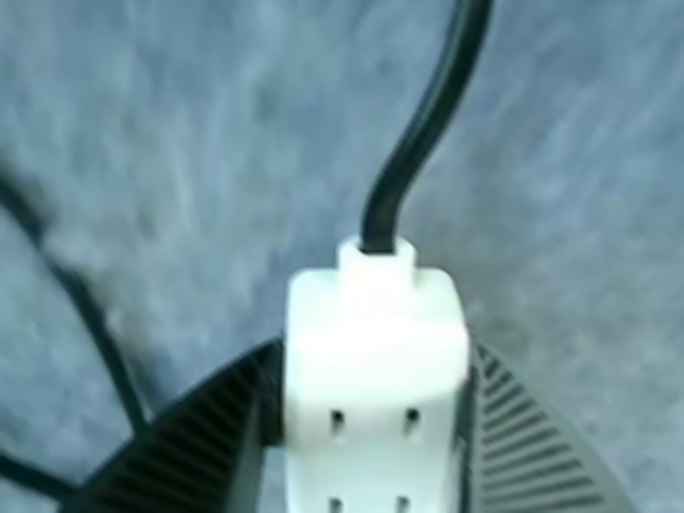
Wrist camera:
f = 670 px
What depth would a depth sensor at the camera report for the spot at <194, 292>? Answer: 12.6 cm
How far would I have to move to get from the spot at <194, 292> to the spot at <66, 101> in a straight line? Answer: 3.9 cm
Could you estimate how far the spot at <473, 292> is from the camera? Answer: 12.7 cm
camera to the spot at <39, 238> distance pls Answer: 12.0 cm
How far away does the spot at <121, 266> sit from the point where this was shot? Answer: 12.3 cm
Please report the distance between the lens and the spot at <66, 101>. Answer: 10.8 cm
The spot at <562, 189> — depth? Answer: 11.8 cm
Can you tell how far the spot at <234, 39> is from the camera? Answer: 10.4 cm
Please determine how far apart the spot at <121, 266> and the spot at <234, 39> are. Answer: 4.7 cm
